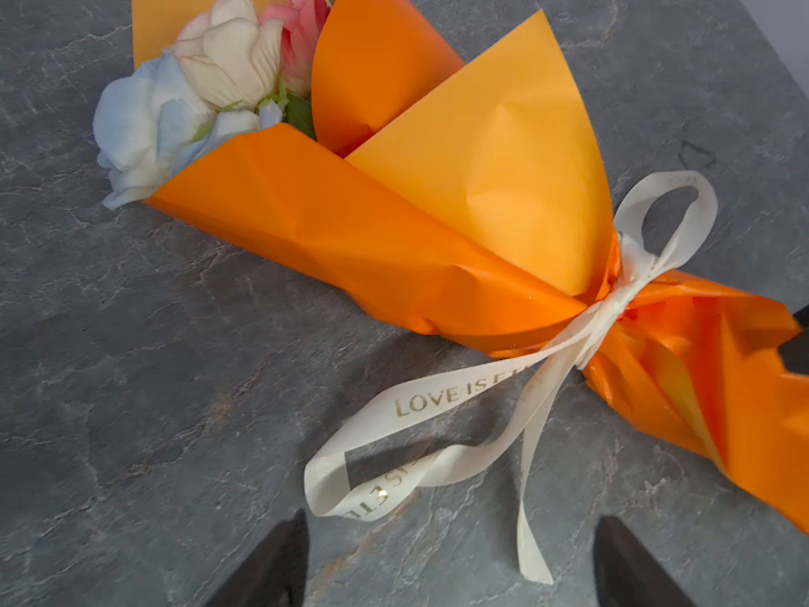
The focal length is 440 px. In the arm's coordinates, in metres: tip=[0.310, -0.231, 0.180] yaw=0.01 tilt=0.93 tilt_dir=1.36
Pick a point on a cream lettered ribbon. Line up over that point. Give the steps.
Cream lettered ribbon: pixel (412, 402)
Spot straight below the gripper: (349, 528)
Gap right in the image ~ 0.027 m
Gap up in the image ~ 0.059 m
Image right, in the arm's axes = (cos(yaw), sin(yaw)) = (cos(0.01), sin(0.01)) = (1.000, 0.010)
Image up, in the arm's axes = (-sin(yaw), cos(yaw)) = (-0.010, 1.000)
Move = gap right * image right + gap up * image up = 0.027 * (1.000, 0.010) + 0.059 * (-0.010, 1.000) = (0.026, 0.059) m
Target = tip + move = (0.310, -0.231) + (0.026, 0.059) = (0.336, -0.172) m
Length of the move = sqrt(0.026**2 + 0.059**2) = 0.064 m
Already lined up (within 0.02 m)? 0.064 >= 0.02, so no
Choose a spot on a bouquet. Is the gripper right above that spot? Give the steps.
Bouquet: pixel (438, 151)
Spot straight below the gripper: (349, 528)
Gap right in the image ~ 0.020 m
Gap up in the image ~ 0.158 m
Image right, in the arm's axes = (cos(yaw), sin(yaw)) = (cos(0.01), sin(0.01)) = (1.000, 0.010)
Image up, in the arm's axes = (-sin(yaw), cos(yaw)) = (-0.010, 1.000)
Move = gap right * image right + gap up * image up = 0.020 * (1.000, 0.010) + 0.158 * (-0.010, 1.000) = (0.018, 0.158) m
Target = tip + move = (0.310, -0.231) + (0.018, 0.158) = (0.328, -0.073) m
Length of the move = sqrt(0.018**2 + 0.158**2) = 0.159 m
Lined up (within 0.02 m)? 0.159 >= 0.02, so no
